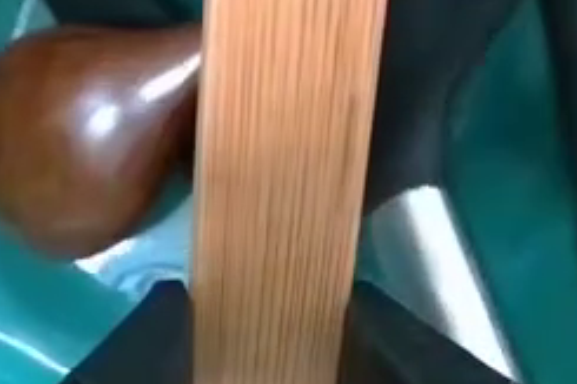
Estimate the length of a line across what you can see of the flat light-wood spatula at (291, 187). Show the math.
Actual size ≈ 2.0 cm
Endpoints: (196, 185), (363, 190)
Size in the image = √((363 − 196)² + (190 − 185)²) = 167 px
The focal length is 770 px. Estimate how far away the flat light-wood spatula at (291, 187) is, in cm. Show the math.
Depth = focal length × actual size / size in the image = 770 × 2.0 / 167 = 9.2 cm
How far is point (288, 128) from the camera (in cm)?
8.8
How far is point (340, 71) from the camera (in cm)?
8.6
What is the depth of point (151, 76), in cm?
17.5
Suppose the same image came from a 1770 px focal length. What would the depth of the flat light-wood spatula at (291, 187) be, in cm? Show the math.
Depth = focal length × actual size / size in the image = 1770 × 2.0 / 167 = 21.2 cm
